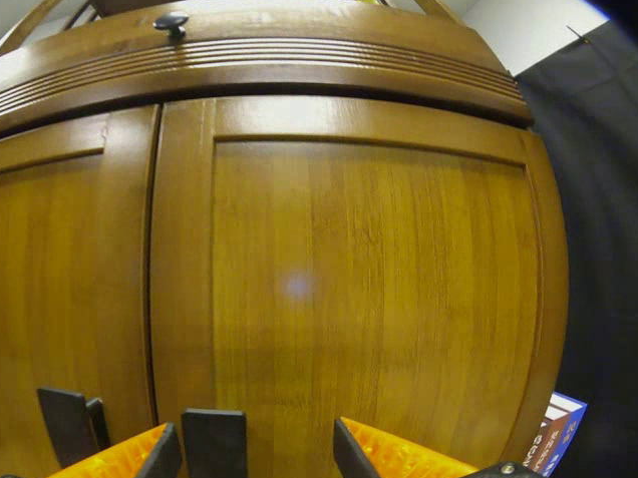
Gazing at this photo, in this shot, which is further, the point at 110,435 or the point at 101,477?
the point at 110,435

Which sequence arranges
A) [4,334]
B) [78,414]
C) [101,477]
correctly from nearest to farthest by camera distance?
[101,477] → [78,414] → [4,334]

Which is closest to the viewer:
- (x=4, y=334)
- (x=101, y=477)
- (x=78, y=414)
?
(x=101, y=477)

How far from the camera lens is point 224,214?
166 mm

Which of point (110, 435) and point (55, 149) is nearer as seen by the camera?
point (110, 435)

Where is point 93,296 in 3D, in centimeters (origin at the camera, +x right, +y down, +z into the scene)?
(-12.8, 3.5, 14.9)

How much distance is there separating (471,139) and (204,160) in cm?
17.4

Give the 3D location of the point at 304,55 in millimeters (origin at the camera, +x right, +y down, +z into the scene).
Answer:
(-1, -148, 194)

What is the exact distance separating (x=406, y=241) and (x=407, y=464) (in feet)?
0.419

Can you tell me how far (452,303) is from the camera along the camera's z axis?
0.176m

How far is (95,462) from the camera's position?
7.0 cm

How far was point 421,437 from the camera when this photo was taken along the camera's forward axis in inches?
6.34

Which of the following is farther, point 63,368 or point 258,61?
point 258,61

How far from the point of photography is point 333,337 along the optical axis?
0.164 metres

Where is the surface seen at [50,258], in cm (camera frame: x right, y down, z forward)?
(-16.3, 0.8, 14.7)

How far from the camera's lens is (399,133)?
186 mm

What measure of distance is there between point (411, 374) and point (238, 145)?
0.179 metres

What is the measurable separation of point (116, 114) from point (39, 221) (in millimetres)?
96

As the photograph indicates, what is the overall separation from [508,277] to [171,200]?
214 mm

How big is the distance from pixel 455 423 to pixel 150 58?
0.356 metres

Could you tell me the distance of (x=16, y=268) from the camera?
0.140 metres

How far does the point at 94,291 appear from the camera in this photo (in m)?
0.149

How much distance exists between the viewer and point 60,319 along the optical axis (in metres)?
0.142
